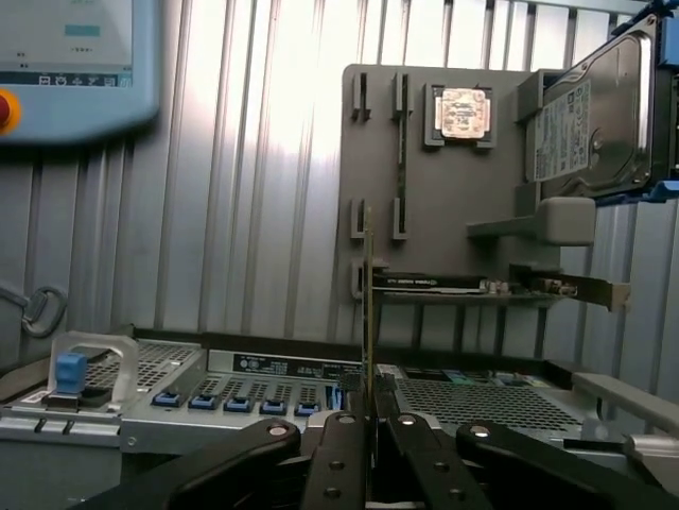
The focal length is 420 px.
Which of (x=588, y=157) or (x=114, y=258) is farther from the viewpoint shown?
(x=114, y=258)

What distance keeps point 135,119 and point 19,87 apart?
0.094 meters

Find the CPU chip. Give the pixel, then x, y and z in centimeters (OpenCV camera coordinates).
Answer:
(465, 112), at (11.0, -12.9, 36.2)

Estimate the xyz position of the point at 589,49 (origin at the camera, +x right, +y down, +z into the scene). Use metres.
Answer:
(0.237, -0.199, 0.390)

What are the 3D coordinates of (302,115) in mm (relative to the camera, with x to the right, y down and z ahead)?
(-32, -131, 378)

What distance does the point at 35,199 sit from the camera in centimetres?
36.7

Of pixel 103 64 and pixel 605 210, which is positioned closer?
pixel 103 64

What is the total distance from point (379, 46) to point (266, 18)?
0.346ft

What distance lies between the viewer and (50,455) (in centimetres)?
21.7

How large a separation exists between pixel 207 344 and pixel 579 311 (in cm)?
35.3

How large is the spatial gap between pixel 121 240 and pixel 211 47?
19.2 cm

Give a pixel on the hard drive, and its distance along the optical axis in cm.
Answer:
[594,112], 27.7 cm

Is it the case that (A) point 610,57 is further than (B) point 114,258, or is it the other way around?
(B) point 114,258

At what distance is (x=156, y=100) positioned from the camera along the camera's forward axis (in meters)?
0.343

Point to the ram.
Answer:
[369, 298]

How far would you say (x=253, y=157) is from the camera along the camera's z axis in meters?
0.376

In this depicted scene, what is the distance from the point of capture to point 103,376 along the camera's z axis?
0.275 meters

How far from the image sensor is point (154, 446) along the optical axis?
0.216 metres

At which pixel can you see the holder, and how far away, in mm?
(446,211), 375 mm

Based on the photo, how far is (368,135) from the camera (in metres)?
0.372

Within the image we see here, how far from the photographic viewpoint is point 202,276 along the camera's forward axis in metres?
0.377
